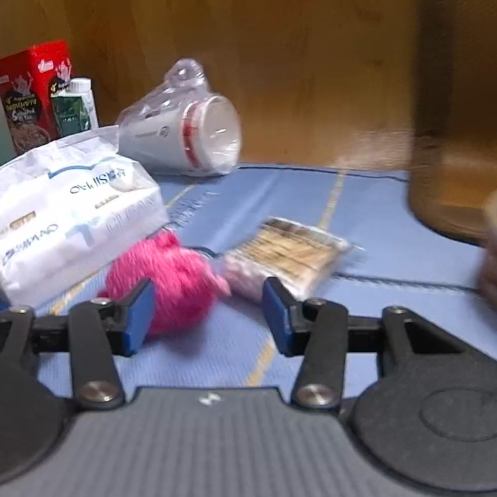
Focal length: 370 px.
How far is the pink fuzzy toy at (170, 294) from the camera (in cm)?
21.2
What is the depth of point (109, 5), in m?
0.459
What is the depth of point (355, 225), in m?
0.280
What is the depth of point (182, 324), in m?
0.204
